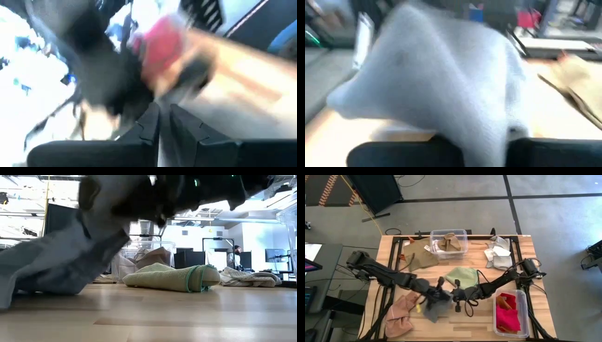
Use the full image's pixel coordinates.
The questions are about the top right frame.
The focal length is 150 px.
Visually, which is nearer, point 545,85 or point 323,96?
point 323,96

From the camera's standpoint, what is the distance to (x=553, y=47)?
522mm

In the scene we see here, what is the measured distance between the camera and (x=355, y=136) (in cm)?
22.9

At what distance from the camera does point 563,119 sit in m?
0.280

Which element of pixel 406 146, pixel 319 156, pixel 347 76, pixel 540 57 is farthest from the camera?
pixel 540 57

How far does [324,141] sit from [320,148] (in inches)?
0.43

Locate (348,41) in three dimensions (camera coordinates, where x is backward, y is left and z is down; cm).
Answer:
(-50.1, 36.0, -14.6)

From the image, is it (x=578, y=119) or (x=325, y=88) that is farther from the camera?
(x=325, y=88)

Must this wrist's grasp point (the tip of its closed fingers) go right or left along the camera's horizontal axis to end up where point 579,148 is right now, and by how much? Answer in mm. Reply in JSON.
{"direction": "right", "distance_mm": 18}

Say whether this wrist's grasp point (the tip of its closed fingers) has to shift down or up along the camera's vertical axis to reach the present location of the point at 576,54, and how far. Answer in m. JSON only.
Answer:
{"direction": "up", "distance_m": 0.117}

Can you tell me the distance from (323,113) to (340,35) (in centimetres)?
34.4

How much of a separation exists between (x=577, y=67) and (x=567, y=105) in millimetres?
116

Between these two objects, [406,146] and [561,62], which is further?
[561,62]

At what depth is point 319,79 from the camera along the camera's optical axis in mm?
336

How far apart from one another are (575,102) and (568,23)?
3.956m

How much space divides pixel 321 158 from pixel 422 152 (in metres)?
0.253

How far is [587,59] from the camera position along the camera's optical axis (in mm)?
471

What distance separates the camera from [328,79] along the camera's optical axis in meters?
0.338

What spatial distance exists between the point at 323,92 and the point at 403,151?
1.219 feet

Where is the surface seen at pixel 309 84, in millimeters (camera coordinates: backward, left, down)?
(-321, 315, 1)

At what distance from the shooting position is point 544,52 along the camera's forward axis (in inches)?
18.89

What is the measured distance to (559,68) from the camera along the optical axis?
37.6 centimetres

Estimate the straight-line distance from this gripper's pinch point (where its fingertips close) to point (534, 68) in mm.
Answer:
388

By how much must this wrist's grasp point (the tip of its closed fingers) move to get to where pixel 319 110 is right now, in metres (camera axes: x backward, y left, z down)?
(-0.157, 0.254, 0.029)

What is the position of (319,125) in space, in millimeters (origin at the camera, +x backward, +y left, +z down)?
(-241, 221, 66)

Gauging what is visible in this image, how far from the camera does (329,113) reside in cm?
26.2

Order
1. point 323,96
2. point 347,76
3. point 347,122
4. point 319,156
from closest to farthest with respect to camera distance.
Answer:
1. point 319,156
2. point 347,122
3. point 323,96
4. point 347,76
